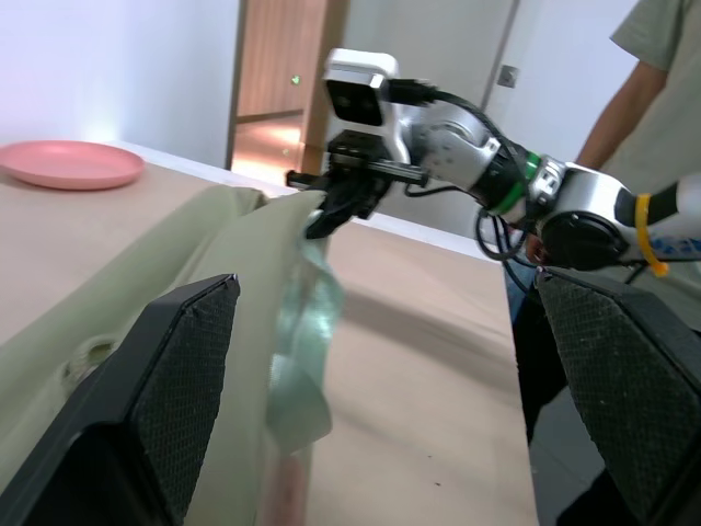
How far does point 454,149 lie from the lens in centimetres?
34.0

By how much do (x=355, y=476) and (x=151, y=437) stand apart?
0.801ft

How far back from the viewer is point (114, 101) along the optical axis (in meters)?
0.794

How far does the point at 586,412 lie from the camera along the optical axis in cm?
8.0

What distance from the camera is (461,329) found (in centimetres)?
46.5

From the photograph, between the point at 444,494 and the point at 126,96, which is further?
the point at 126,96

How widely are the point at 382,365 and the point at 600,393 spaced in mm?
315

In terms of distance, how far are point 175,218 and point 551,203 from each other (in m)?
0.294

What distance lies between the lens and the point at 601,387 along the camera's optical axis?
7.6cm

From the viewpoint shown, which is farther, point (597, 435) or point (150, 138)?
point (150, 138)

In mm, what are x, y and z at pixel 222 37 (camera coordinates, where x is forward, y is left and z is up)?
(987, 296, 527)

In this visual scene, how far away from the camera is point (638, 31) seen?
29.25 inches

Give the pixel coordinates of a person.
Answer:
[658,99]

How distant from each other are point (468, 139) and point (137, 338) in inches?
12.40

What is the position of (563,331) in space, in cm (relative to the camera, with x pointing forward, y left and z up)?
(9.0, -4.5, -1.4)

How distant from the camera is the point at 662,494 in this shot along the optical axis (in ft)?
0.205

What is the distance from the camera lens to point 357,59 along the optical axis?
0.960 ft

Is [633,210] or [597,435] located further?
[633,210]
